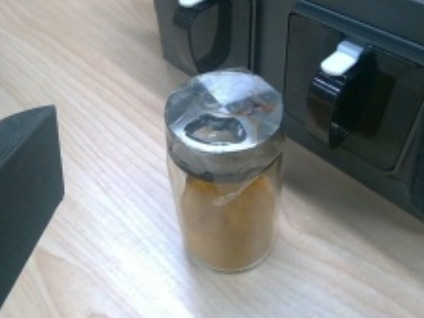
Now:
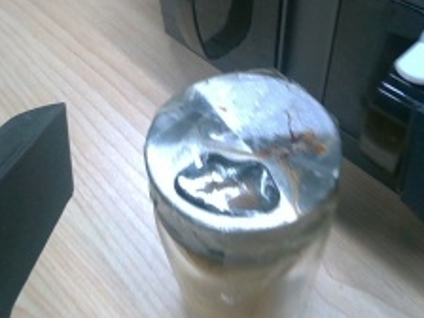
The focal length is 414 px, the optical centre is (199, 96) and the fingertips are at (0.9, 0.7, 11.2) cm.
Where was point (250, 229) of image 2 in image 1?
[229, 151]
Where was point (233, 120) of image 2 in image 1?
[219, 96]
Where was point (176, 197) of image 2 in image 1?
[185, 137]
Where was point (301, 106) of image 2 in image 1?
[260, 88]
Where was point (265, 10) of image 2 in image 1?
[240, 36]
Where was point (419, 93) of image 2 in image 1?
[335, 82]
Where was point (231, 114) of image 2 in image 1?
[217, 93]
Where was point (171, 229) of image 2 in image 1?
[181, 163]
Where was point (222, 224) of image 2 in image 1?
[212, 149]
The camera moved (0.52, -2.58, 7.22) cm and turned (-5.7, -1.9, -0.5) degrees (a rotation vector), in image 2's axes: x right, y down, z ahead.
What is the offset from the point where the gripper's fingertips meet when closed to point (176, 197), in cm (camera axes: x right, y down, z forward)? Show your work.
Same point in image 1: (185, 137)
Lens distortion: small
Corrected for the turn = (185, 137) rotated by (5.7, 1.9, 0.5) degrees = (199, 96)
Parallax in y = 96 - 197 = -101 px
Pixels from centre = 96 - 96 = 0 px
Depth = (focal length * move down - pixels from centre * move ahead) / parallax = (414 * (-2.58) - 0 * 7.22) / (-101) = (-1068.12 - 0) / (-101) = -1068.12 / (-101) = 10.6 cm
Right of the camera = (x - centre x) * depth / focal length = (176 - 199) * 10.6 / 414 = -0.6 cm
Down from the camera = (y - centre y) * depth / focal length = (197 - 96) * 10.6 / 414 = 2.6 cm
From the fingertips = (right, down, depth) - fingertips = (-0.6, 2.6, 10.6) - (0.9, 0.7, 11.2) = (-1.5, 1.9, -0.6) cm
If I closed now, would that point be between the fingertips? maybe
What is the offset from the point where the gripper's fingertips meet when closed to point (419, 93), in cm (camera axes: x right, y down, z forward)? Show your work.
Same point in image 1: (335, 82)
Lens distortion: small
Corrected for the turn = (335, 82) rotated by (5.7, 1.9, 0.5) degrees = (352, 41)
Parallax in x = 352 - 419 = -67 px
Pixels from centre = 352 - 199 = 153 px
Depth = (focal length * move right - pixels from centre * move ahead) / parallax = (414 * 0.52 - 153 * 7.22) / (-67) = (215.28 - 1104.66) / (-67) = -889.38 / (-67) = 13.3 cm
Right of the camera = (x - centre x) * depth / focal length = (419 - 199) * 13.3 / 414 = 7.1 cm
Down from the camera = (y - centre y) * depth / focal length = (93 - 96) * 13.3 / 414 = -0.1 cm
From the fingertips = (right, down, depth) - fingertips = (7.1, -0.1, 13.3) - (0.9, 0.7, 11.2) = (6.2, -0.8, 2.1) cm
If I closed now, would that point be between the fingertips? no
